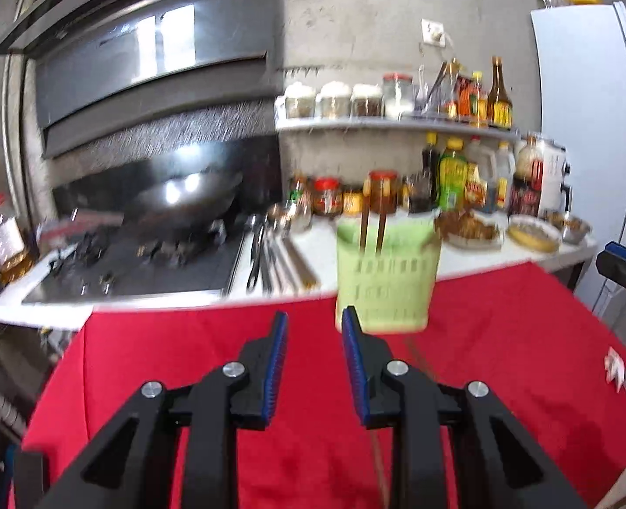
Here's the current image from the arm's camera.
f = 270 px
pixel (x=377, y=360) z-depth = 8.1 cm
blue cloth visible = no
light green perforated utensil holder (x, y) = (x=386, y=274)
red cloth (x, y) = (x=183, y=353)
